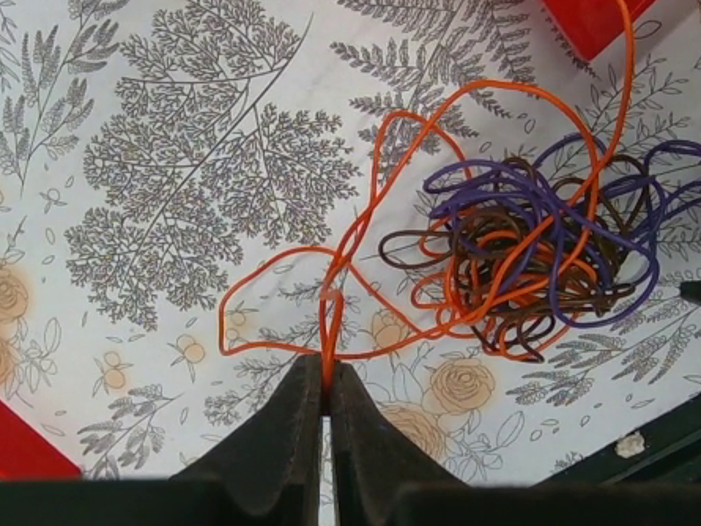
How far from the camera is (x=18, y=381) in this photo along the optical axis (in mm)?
309

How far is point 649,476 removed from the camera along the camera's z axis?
0.273 m

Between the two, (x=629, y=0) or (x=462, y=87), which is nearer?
(x=629, y=0)

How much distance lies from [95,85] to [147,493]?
0.248m

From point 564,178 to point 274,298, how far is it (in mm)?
126

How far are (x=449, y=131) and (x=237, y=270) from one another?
105 mm

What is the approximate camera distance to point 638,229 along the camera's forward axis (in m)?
0.219

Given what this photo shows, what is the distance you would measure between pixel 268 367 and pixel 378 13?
15.4 centimetres

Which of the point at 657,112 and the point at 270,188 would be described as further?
the point at 270,188

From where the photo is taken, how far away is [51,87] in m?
0.251

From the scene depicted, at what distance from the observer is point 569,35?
17.4cm

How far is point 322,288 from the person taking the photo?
0.852ft

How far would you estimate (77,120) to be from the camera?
254 millimetres

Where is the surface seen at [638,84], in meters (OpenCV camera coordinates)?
(0.098, -0.061, 0.215)

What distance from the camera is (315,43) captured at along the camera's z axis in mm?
228

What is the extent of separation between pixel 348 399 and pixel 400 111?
0.145 metres

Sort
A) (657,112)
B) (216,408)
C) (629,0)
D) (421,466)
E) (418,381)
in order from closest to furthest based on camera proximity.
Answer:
(421,466), (629,0), (657,112), (418,381), (216,408)

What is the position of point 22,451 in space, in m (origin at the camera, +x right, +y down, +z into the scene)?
(-0.169, 0.097, 0.306)

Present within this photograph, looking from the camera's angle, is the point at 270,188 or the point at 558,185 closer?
the point at 558,185

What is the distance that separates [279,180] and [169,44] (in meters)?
0.065

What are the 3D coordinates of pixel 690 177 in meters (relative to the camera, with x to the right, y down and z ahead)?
(0.120, -0.030, 0.222)

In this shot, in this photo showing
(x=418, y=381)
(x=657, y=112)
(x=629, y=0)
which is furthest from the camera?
(x=418, y=381)

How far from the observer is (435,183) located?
0.781ft
